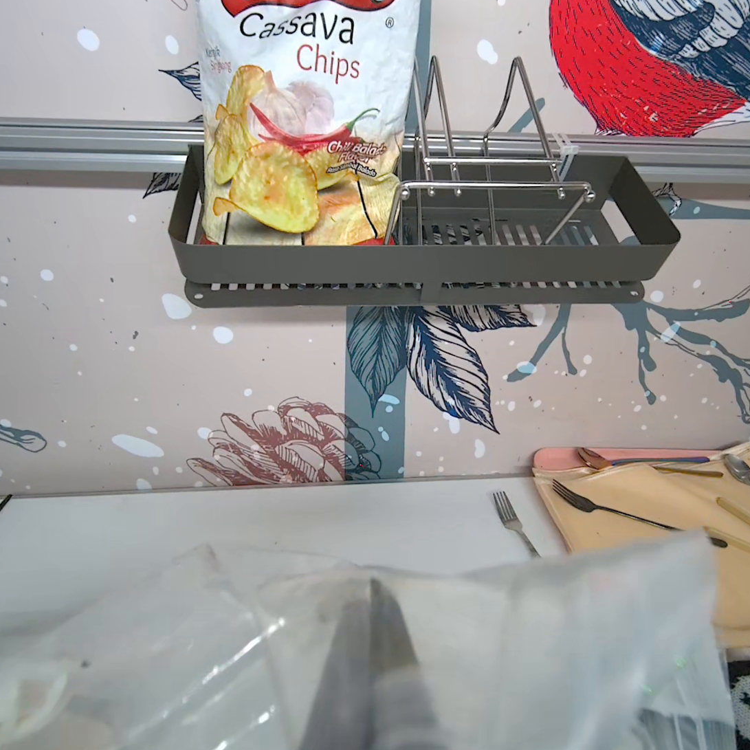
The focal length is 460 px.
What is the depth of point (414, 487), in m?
0.65
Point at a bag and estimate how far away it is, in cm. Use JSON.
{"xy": [306, 20], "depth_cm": 29.3}
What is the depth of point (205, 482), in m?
0.66
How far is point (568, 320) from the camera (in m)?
0.61
